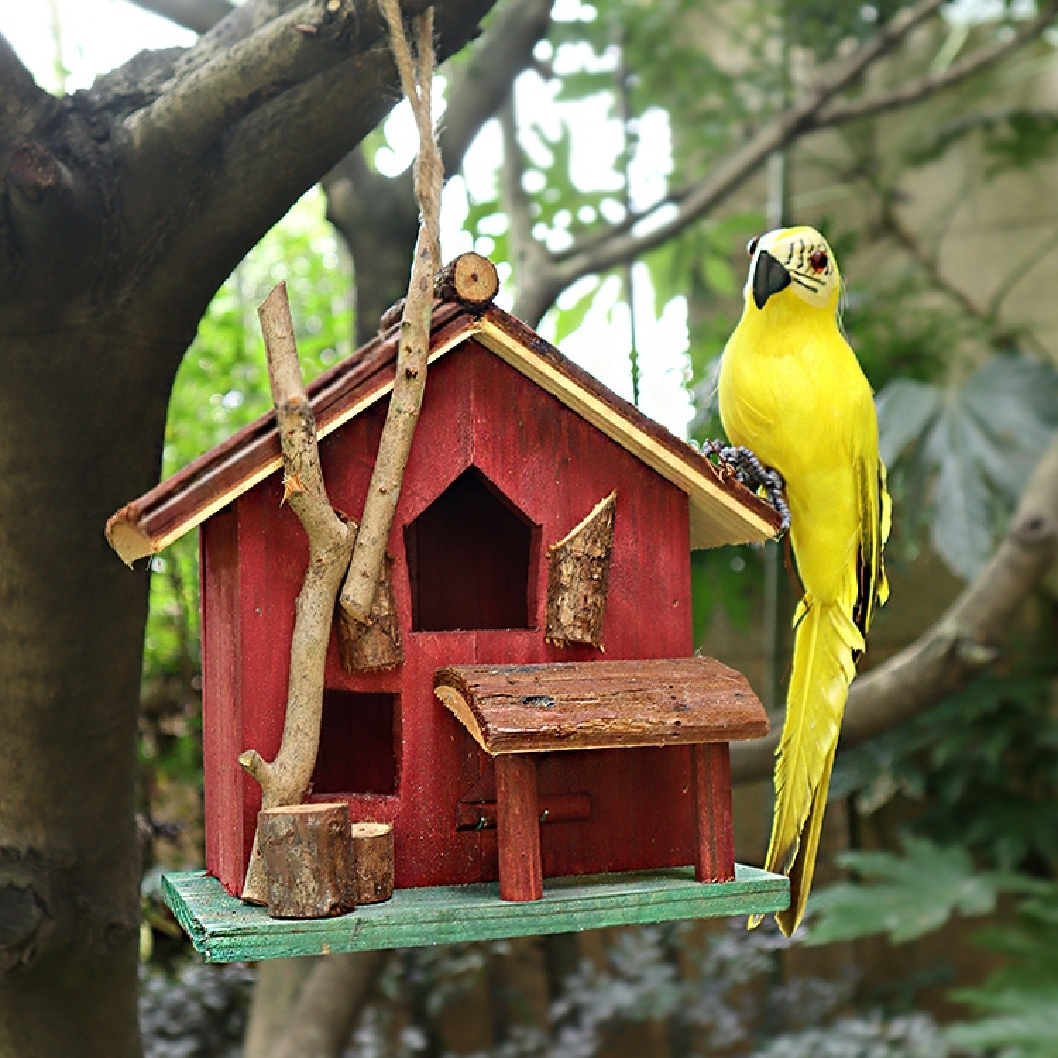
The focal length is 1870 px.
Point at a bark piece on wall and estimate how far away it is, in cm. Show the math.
Location: (580, 579)
Opposite edges: (566, 645), (611, 493)
Size in the image = sqrt((611 - 566)^2 + (645 - 493)^2) = 159 px
True size ≈ 5.8 cm
Distance from the camera = focal length * true size / size in the image = 1870 * 5.8 / 159 = 68.2 cm
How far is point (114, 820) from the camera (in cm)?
77.9
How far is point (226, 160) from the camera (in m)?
0.725
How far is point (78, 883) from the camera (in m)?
0.763
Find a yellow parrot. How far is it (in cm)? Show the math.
Location: (827, 509)
Opposite edges: (799, 227), (799, 921)
Size in the image = 921 - 227 = 694 px
True size ≈ 25.8 cm
Distance from the camera = focal length * true size / size in the image = 1870 * 25.8 / 694 = 69.5 cm
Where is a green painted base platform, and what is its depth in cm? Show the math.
Location: (463, 910)
Opposite edges: (184, 927), (789, 893)
Size in the image = sqrt((789 - 184)^2 + (927 - 893)^2) = 606 px
True size ≈ 20.4 cm
Distance from the camera = focal length * true size / size in the image = 1870 * 20.4 / 606 = 63.0 cm
